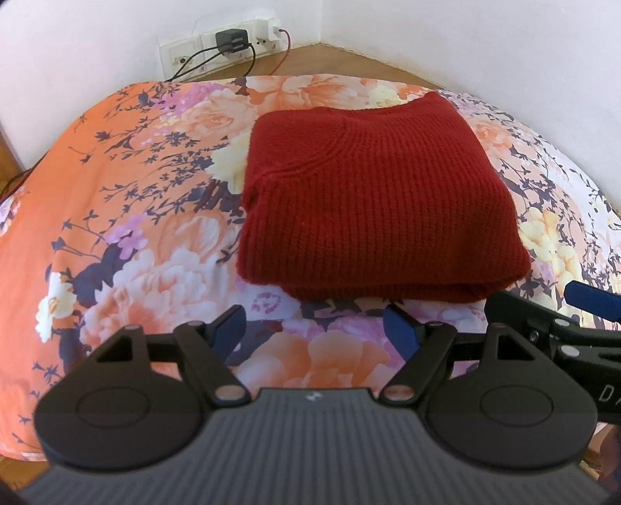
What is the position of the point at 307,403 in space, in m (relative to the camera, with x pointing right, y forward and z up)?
(-0.002, 0.057, -0.036)

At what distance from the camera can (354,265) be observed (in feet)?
0.524

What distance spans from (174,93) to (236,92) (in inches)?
4.19

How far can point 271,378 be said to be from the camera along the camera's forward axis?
178mm

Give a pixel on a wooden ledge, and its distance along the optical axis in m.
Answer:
[311,59], 0.572 m

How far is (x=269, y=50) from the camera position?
578 millimetres

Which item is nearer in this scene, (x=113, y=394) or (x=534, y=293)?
(x=113, y=394)

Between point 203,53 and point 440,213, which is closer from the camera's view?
point 440,213

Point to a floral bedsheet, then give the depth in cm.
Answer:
[128, 240], 24.7 cm

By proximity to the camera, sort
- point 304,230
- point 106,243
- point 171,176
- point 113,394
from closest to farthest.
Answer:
point 113,394
point 304,230
point 106,243
point 171,176

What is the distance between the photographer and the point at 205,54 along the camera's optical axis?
47.7 cm

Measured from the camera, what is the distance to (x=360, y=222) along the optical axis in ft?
0.526

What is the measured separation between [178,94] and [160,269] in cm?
32.7

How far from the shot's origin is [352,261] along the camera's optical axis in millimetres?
159

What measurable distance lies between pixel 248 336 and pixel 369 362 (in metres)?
0.088

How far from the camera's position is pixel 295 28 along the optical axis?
0.585 meters

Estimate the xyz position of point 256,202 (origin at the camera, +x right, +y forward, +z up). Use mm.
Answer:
(-33, 162, 22)

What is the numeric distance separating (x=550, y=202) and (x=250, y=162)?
15.39 inches

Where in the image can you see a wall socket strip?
(209,67)

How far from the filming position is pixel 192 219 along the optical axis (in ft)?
0.878
